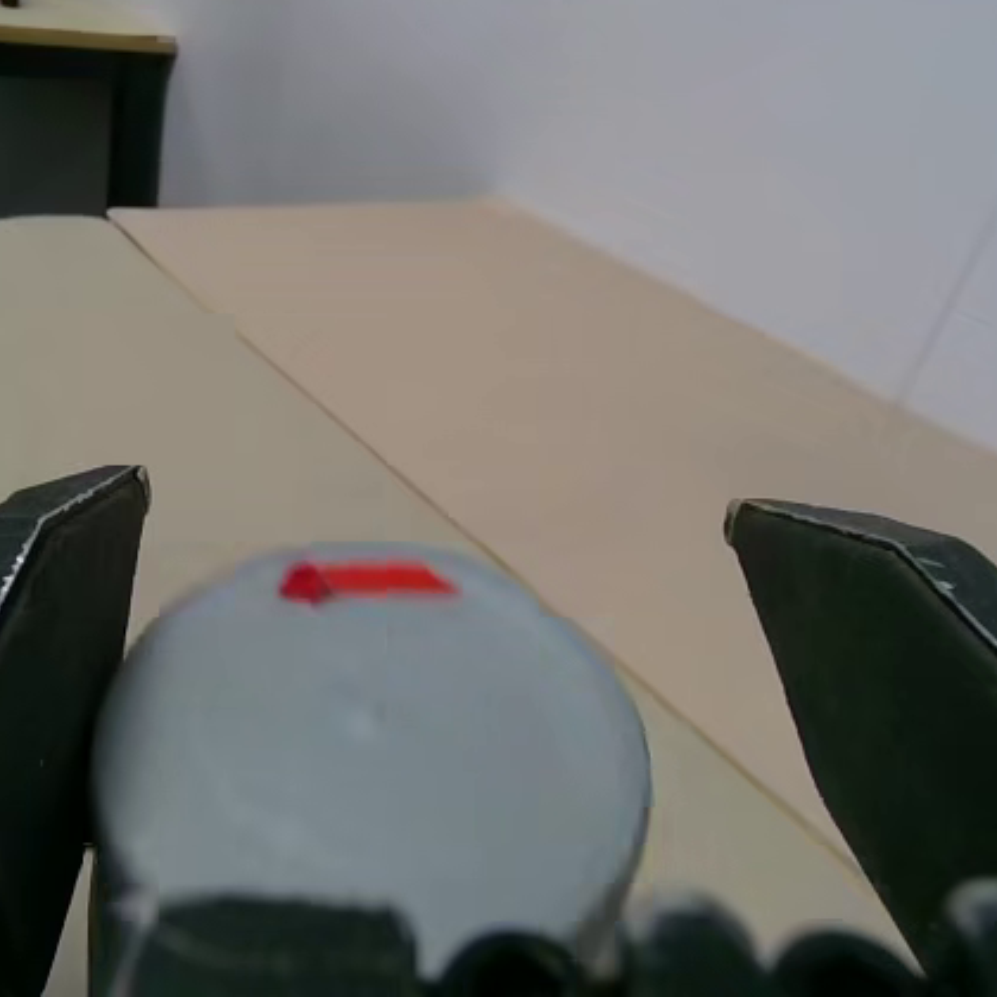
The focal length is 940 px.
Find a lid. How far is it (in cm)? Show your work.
Location: (369, 737)
Edge pixels: (119, 679), (643, 813)
Apparent span = sqrt((643 - 119)^2 + (813 - 679)^2) = 541 px
Physical span ≈ 4.3 cm
Depth = focal length * physical span / apparent span = 940 * 4.3 / 541 = 7.5 cm
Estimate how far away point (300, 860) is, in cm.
6.1
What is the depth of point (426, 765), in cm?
6.7
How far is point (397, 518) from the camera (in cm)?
39.8
